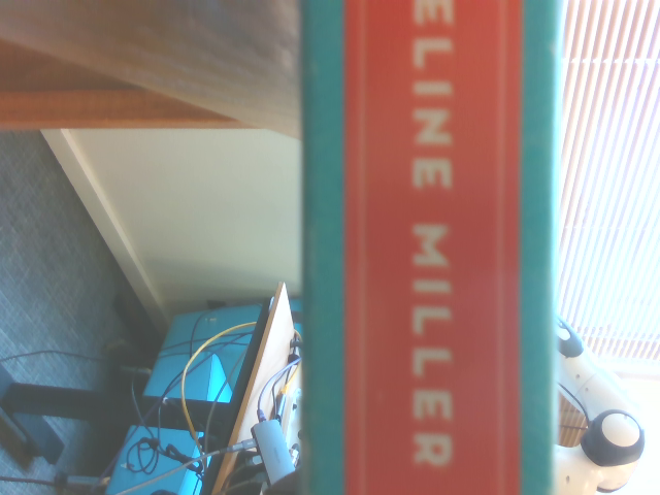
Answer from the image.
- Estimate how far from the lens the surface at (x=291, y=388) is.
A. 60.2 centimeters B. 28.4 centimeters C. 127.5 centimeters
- C. 127.5 centimeters
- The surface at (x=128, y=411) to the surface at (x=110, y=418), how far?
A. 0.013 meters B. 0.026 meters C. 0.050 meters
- C. 0.050 meters
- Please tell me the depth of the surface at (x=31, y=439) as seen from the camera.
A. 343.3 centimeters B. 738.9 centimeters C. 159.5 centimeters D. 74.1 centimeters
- C. 159.5 centimeters
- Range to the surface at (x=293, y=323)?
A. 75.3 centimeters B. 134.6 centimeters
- B. 134.6 centimeters
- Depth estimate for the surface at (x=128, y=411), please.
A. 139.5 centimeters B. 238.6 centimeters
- A. 139.5 centimeters
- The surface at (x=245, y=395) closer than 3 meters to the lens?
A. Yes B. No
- A. Yes
